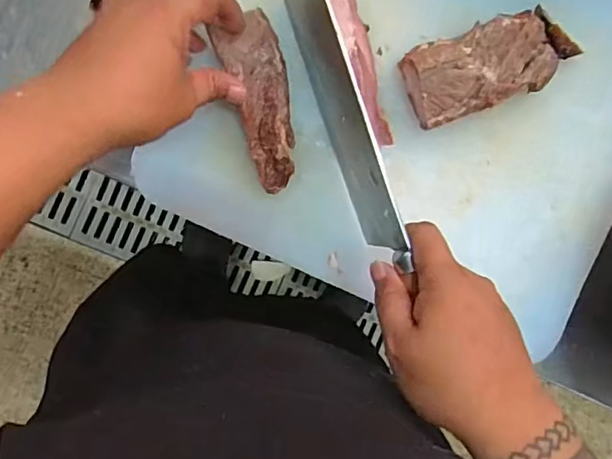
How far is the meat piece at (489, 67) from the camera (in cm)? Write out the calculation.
Endpoints: (406, 93), (569, 36)
Actual size ≈ 13.8 cm
Size in the image = √((569 - 406)² + (93 - 36)²) = 173 px
Focal length ≈ 540 px
Depth = focal length × actual size / size in the image = 540 × 13.8 / 173 = 43.1 cm
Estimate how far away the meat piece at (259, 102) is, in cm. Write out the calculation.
Endpoints: (217, 26), (276, 193)
Actual size ≈ 13.7 cm
Size in the image = √((276 - 217)² + (193 - 26)²) = 177 px
Depth = focal length × actual size / size in the image = 540 × 13.7 / 177 = 41.8 cm
